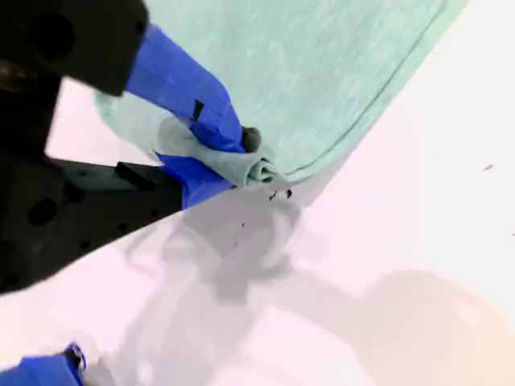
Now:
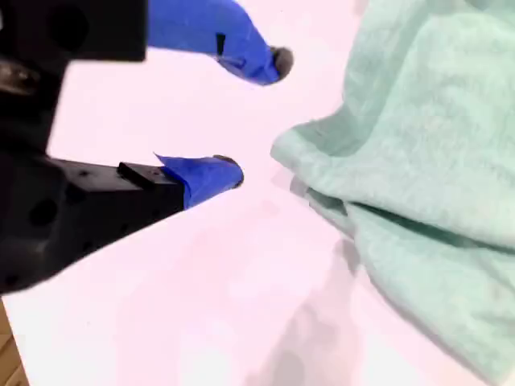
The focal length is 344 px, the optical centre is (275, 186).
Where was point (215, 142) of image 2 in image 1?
out of view
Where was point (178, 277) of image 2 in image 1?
out of view
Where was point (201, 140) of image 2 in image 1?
out of view
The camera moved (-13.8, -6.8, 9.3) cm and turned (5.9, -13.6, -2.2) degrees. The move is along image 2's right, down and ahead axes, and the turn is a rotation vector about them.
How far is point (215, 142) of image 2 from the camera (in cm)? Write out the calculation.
Same point in image 1: out of view, so can't triangulate
Estimated depth ≈ 27.9 cm
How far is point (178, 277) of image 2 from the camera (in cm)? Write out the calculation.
Same point in image 1: out of view, so can't triangulate
Estimated depth ≈ 26.6 cm
